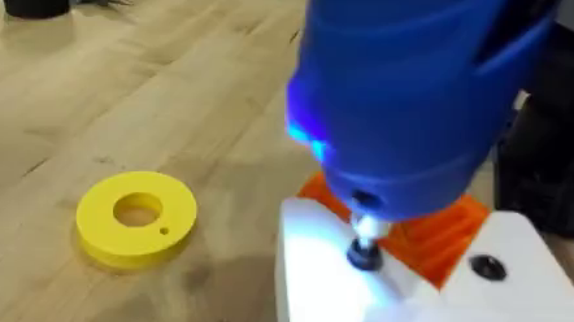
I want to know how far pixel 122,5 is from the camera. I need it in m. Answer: Close to 0.692 m.
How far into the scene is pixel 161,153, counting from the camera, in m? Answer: Looks like 0.436 m.
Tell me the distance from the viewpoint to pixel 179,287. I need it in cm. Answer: Approximately 32.8 cm.
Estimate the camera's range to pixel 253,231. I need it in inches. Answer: 14.9 in or so.
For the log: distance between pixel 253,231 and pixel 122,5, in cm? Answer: Around 48.2 cm.
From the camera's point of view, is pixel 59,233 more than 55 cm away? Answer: no
